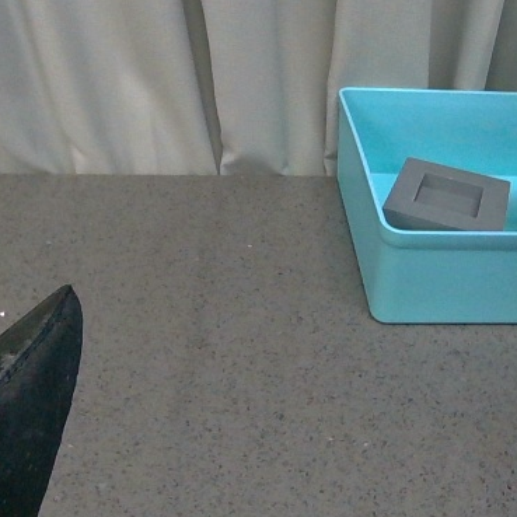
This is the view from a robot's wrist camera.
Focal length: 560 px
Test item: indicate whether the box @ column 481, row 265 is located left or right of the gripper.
right
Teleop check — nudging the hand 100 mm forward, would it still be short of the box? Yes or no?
yes
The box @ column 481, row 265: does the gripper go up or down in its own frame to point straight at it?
down
